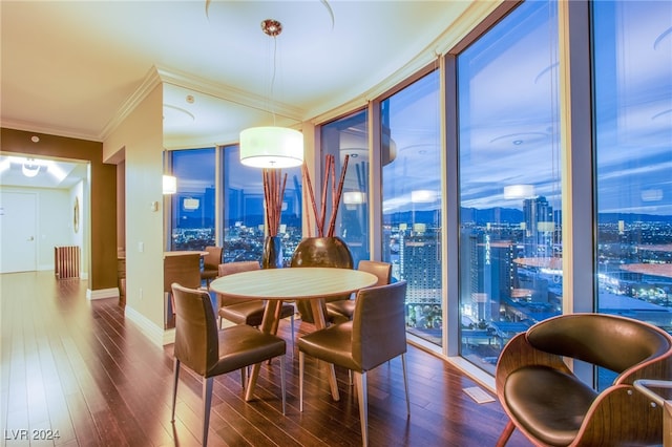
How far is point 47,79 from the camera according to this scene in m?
3.24

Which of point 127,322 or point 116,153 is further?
point 116,153

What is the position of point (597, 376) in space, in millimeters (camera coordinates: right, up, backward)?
(1472, -859, -1645)

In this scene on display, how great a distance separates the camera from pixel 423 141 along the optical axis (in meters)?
2.96

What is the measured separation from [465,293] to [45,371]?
144 inches

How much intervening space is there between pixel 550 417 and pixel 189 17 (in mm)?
3273

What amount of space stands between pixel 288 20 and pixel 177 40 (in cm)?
105

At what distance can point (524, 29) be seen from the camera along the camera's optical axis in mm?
2039

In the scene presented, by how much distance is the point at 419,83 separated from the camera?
3.00 meters

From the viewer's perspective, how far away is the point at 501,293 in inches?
89.4

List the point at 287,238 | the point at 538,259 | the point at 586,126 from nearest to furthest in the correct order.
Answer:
1. the point at 586,126
2. the point at 538,259
3. the point at 287,238

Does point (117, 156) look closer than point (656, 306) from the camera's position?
No

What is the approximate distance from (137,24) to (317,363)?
321 centimetres

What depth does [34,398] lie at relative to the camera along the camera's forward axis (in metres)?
2.08

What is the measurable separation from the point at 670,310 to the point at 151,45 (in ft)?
13.2

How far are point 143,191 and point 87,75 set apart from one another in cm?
132

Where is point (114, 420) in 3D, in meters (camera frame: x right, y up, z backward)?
(-1.39, -1.24, -1.84)

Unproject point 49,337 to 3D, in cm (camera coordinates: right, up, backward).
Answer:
(-318, -127, -325)

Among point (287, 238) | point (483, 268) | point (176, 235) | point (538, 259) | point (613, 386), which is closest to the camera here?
point (613, 386)

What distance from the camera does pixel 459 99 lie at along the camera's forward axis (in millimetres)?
2600

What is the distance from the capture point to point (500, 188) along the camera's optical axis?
7.37ft

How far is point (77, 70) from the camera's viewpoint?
10.1 feet

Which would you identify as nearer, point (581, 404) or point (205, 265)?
point (581, 404)
